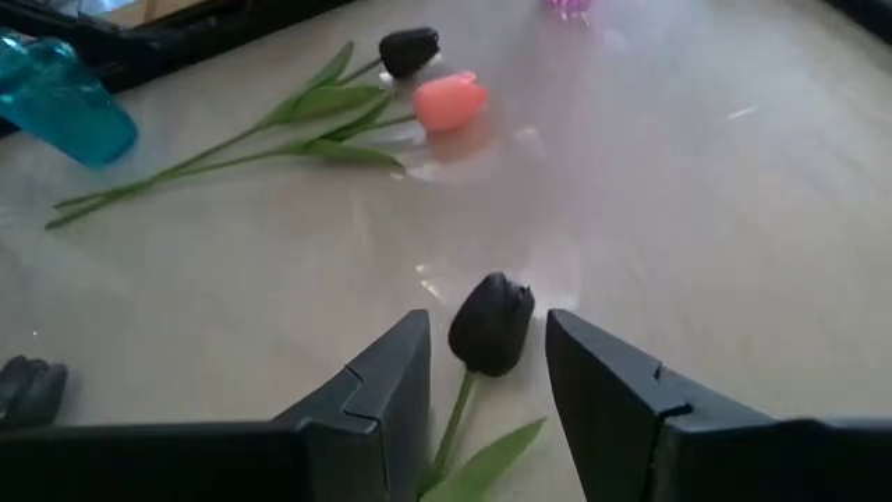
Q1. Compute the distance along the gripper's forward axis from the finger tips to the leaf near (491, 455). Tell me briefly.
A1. The leaf near (491, 455) is 5.4cm ahead.

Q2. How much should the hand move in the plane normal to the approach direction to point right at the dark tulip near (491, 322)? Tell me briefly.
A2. You'd move 0.6cm right and 4.5cm down.

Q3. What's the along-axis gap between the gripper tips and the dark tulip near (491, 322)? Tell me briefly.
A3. About 8.2cm, forward only.

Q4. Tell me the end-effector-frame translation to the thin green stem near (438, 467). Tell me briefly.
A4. Shift 1.8cm left, 10.6cm down and 5.9cm forward.

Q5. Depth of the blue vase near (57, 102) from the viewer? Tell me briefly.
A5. 32.8cm or so.

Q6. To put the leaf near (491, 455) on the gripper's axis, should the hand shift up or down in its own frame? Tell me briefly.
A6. Move the gripper down.

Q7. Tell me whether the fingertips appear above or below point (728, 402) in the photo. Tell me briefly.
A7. In the photo, the fingertips are above point (728, 402).

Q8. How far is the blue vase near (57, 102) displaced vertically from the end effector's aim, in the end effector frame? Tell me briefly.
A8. 4.2cm up in the tool frame.

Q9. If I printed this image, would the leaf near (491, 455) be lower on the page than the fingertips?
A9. Yes.

